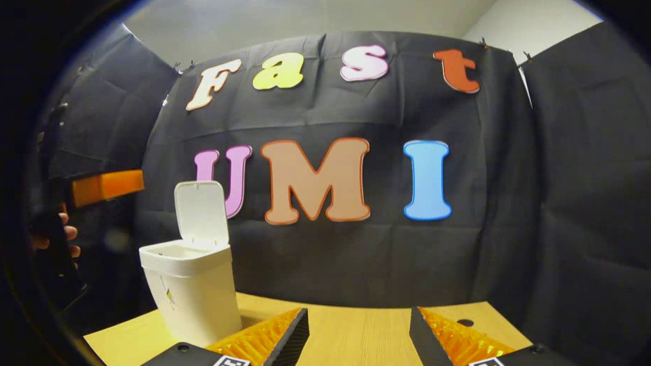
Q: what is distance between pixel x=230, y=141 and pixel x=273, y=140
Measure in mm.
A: 197 mm
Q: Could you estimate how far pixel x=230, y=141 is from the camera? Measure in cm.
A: 88.1 cm
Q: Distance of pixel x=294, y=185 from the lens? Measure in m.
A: 0.771 m
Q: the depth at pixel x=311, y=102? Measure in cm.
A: 84.6 cm
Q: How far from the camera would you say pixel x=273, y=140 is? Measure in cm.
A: 83.5 cm
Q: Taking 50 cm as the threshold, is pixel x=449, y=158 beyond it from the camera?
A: yep
